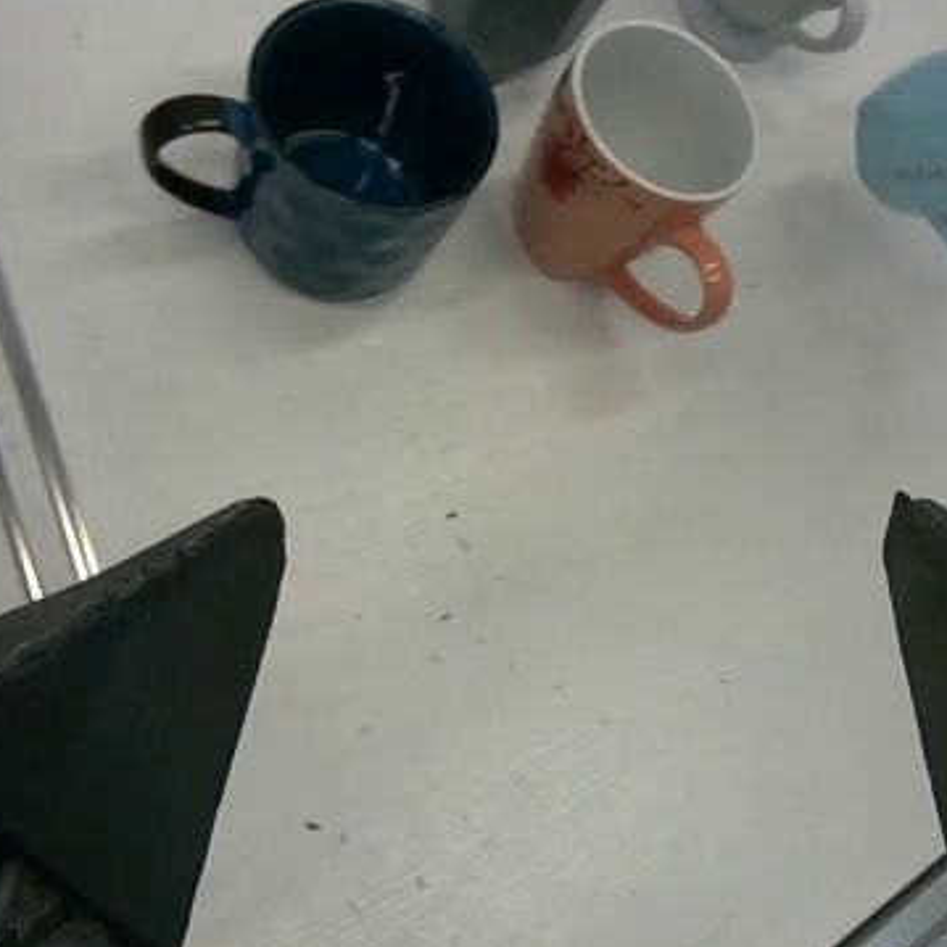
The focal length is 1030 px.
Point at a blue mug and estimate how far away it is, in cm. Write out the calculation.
Position in the image: (365, 125)
Endpoints: (243, 241), (420, 15)
Apparent size = sqrt((420 - 243)^2 + (241 - 15)^2) = 287 px
Actual size: about 10.8 cm
Depth = focal length * actual size / apparent size = 1030 * 10.8 / 287 = 38.8 cm
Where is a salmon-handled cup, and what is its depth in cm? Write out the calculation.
Position in the image: (647, 133)
Endpoints: (614, 290), (679, 29)
Apparent size = sqrt((679 - 614)^2 + (290 - 29)^2) = 269 px
Actual size: about 11.1 cm
Depth = focal length * actual size / apparent size = 1030 * 11.1 / 269 = 42.5 cm
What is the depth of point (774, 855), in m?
0.42
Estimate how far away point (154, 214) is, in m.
0.40
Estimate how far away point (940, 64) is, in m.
0.44
